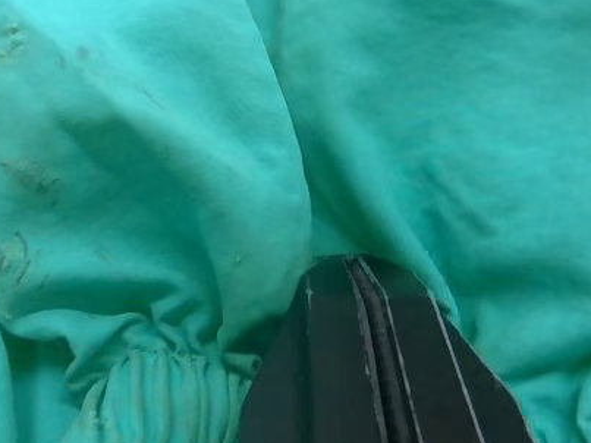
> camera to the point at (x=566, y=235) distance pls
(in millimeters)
The depth is 84 mm.
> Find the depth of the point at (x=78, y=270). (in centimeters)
8.3 cm, roughly.
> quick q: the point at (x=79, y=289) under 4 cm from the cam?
no
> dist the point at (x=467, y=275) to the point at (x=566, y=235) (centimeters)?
1.5 cm
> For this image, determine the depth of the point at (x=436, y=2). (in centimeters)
Roughly 9.4 cm from the viewpoint.
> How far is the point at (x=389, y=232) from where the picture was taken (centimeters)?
Somewhere near 9.0 cm.
